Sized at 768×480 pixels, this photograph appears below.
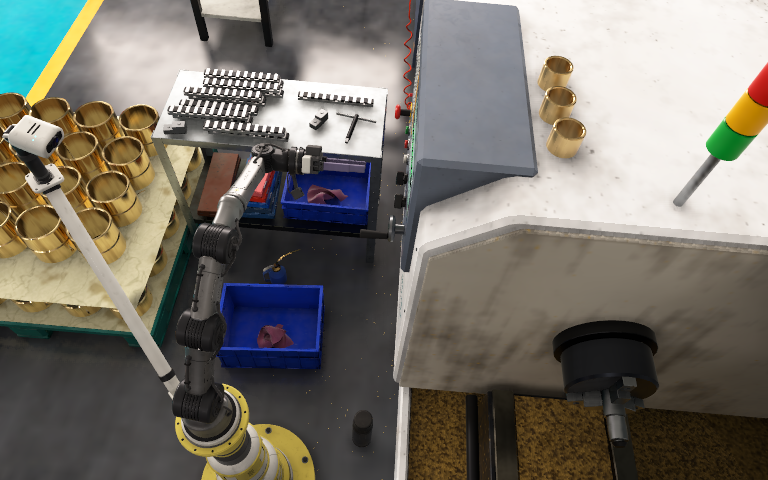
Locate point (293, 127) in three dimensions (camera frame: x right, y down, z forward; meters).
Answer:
(-0.345, -0.429, 2.080)

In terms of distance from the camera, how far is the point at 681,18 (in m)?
1.301

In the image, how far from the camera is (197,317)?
112.1cm

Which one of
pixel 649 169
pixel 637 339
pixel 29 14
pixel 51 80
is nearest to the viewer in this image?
pixel 649 169

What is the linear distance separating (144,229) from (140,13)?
81.09 inches

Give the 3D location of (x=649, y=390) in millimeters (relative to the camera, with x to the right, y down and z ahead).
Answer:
(586, 332, 1205)

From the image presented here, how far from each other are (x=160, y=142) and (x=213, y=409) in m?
1.204

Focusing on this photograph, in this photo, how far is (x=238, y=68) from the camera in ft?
11.048

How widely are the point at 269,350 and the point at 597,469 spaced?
1251 mm

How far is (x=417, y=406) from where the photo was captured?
68.70 inches

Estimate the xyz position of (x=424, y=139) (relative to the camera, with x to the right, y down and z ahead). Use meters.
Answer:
(0.075, -0.186, 1.013)

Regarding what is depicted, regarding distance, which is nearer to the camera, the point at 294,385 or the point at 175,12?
the point at 294,385

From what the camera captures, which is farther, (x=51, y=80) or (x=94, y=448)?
(x=51, y=80)

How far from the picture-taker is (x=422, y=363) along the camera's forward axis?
1485mm

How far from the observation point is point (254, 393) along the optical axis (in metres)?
2.259

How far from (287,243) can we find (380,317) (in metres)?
0.600

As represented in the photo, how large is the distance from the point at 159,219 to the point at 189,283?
0.354 meters

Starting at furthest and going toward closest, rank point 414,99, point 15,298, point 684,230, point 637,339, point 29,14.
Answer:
point 29,14
point 15,298
point 414,99
point 637,339
point 684,230

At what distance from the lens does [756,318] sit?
1148mm

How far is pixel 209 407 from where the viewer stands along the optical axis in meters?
1.179

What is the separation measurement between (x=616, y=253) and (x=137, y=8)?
146.27 inches

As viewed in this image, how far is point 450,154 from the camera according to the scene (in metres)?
0.995

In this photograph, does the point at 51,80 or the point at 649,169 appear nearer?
the point at 649,169
